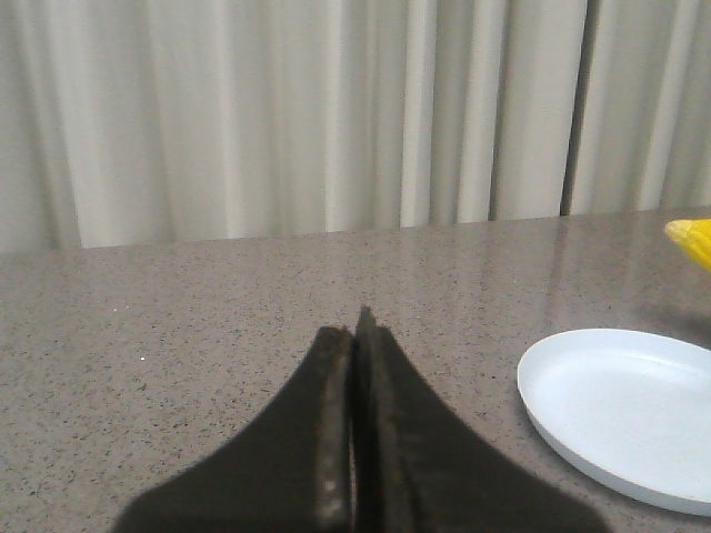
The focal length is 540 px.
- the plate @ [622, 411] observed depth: 38.8 centimeters
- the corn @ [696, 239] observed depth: 43.6 centimeters
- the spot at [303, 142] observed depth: 72.0 centimeters
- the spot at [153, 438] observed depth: 36.9 centimeters
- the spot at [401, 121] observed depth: 72.9 centimeters
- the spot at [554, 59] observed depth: 73.0 centimeters
